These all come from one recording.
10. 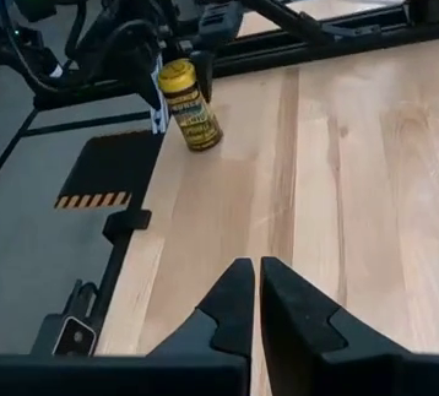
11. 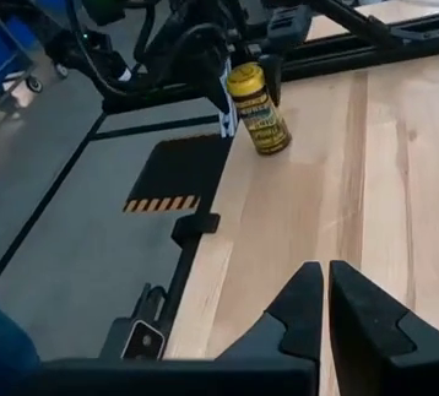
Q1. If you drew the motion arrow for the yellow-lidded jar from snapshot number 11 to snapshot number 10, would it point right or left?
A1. left

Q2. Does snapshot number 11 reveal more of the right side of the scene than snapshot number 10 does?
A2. no

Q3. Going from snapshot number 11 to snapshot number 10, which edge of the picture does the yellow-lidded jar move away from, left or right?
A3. right

